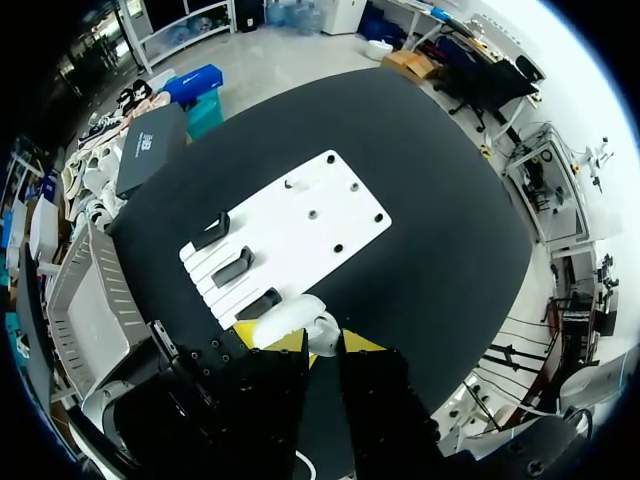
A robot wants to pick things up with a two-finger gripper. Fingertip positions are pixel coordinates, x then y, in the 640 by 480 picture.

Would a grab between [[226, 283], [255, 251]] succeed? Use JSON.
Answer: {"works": false, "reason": "finger_hits_object"}

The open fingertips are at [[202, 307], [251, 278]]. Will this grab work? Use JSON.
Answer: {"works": false, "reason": "slips"}

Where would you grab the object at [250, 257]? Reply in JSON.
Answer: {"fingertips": [[228, 257], [246, 282]]}

